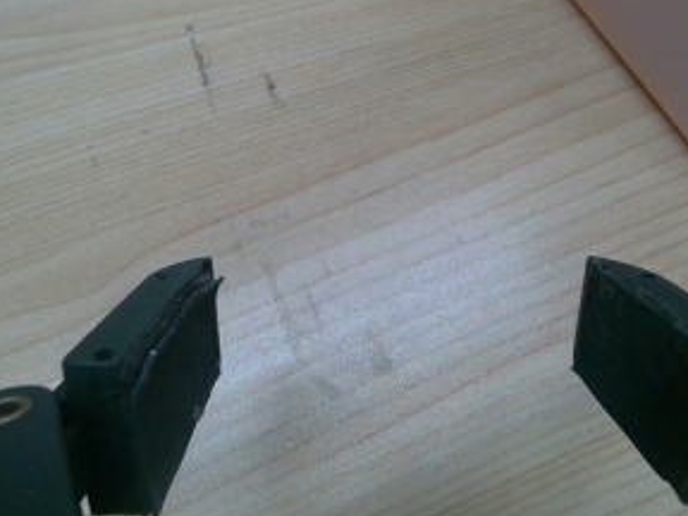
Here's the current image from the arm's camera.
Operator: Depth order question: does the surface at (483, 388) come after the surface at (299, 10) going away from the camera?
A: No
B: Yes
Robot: A
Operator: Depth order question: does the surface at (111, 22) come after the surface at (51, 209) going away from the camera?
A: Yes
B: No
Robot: A
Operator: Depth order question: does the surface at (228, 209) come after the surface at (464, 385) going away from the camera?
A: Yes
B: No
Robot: A
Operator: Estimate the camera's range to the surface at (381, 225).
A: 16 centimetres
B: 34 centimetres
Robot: A
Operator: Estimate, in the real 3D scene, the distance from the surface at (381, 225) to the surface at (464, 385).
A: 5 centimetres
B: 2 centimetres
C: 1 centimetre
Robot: A
